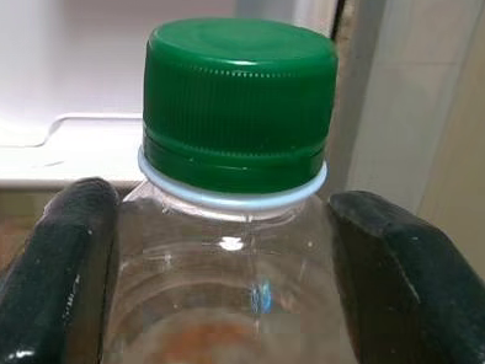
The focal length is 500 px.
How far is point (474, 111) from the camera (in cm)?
109.6
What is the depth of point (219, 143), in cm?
7.1
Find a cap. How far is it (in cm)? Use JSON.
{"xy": [239, 101], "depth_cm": 6.7}
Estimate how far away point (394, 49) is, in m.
1.083
